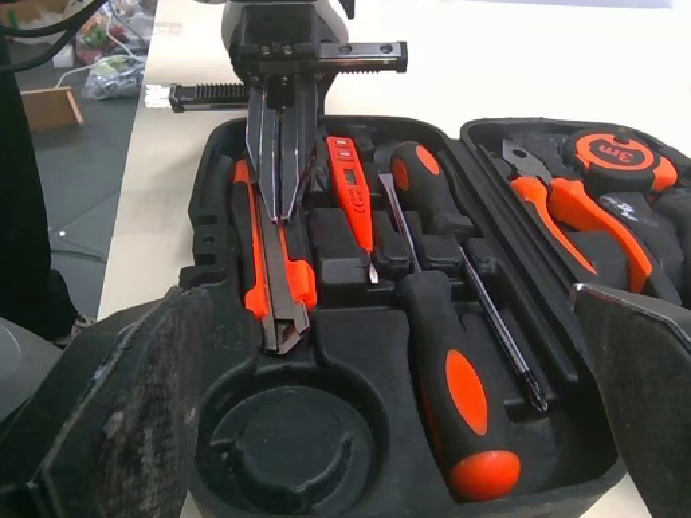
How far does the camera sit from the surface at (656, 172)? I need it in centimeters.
29.9

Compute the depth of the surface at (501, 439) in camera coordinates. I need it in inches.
6.5

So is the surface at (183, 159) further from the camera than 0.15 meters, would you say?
yes

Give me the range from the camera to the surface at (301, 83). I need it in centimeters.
25.4

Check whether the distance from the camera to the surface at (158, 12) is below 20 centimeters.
no

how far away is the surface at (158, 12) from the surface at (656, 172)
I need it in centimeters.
50.0

